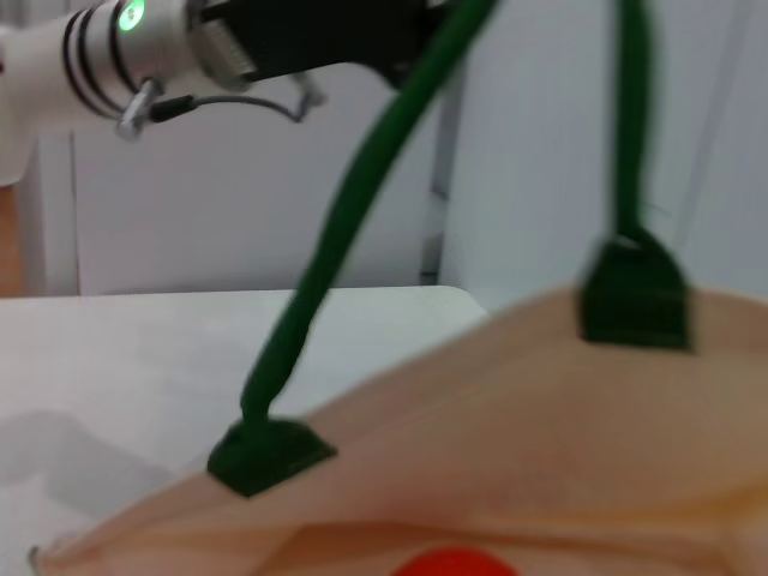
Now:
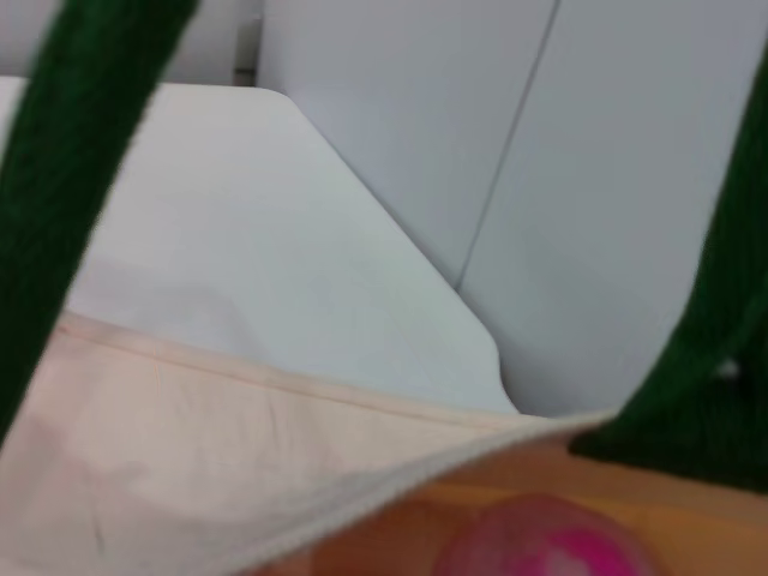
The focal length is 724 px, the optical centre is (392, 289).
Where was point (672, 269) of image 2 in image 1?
out of view
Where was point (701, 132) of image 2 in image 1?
out of view
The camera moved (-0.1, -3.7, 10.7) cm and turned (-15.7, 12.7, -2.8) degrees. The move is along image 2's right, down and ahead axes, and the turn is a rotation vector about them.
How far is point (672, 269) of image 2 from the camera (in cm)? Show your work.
In image 1: out of view, so can't triangulate
Estimated depth ≈ 35.1 cm
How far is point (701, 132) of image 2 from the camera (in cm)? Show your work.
In image 1: out of view, so can't triangulate
Estimated depth ≈ 33.5 cm
